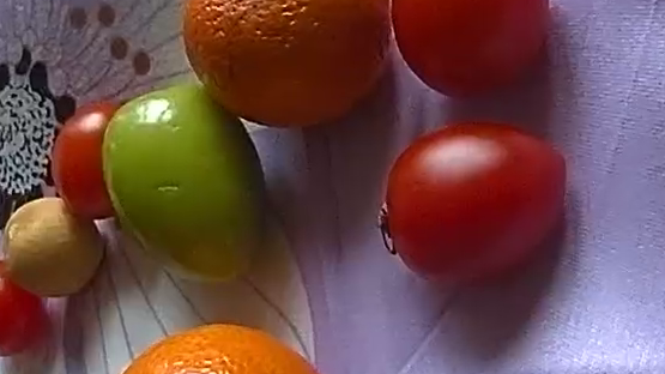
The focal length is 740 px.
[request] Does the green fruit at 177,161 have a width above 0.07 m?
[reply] no
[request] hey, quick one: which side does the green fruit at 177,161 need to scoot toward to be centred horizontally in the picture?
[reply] right
